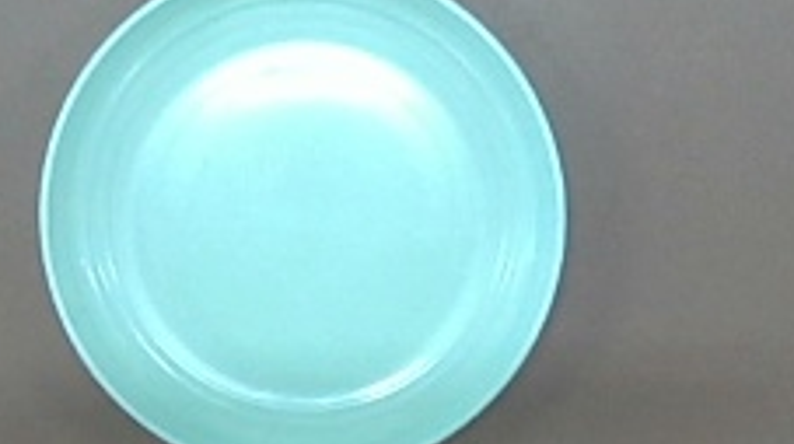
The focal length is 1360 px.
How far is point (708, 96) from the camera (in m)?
0.52
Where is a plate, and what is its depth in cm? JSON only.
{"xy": [302, 176], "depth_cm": 52.5}
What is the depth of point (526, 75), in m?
0.52
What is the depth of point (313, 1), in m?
0.51
